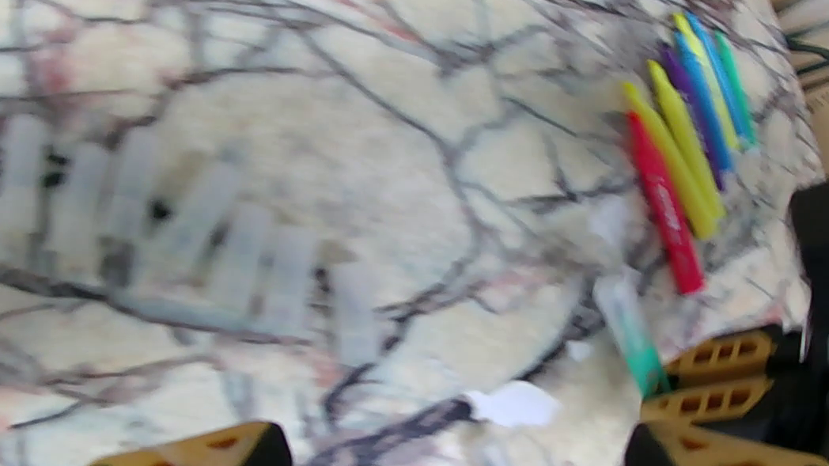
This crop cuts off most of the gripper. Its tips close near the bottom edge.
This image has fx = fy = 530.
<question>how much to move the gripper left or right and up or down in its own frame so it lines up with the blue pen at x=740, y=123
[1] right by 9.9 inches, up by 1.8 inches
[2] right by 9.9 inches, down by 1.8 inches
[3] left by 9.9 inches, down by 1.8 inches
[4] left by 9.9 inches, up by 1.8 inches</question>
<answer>2</answer>
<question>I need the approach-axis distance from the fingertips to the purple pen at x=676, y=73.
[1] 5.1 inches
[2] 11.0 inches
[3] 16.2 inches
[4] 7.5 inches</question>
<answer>2</answer>
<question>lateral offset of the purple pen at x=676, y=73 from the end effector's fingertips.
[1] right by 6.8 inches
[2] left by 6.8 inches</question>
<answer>1</answer>
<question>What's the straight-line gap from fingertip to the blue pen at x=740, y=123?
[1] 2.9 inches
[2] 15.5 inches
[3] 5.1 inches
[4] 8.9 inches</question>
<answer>2</answer>
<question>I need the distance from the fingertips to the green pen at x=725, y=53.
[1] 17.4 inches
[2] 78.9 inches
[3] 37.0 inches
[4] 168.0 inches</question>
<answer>1</answer>
